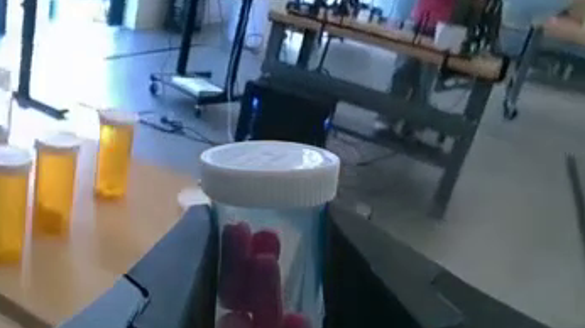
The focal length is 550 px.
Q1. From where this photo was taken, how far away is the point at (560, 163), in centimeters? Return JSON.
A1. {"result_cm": 463.7}

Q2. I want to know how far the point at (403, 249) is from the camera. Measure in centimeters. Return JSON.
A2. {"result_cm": 8.8}

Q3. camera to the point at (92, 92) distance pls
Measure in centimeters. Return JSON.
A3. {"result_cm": 343.6}

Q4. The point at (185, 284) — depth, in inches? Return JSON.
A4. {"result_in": 2.8}

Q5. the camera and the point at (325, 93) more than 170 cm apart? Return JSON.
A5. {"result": true}

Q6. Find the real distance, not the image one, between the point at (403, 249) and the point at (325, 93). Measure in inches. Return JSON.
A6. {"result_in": 112.3}

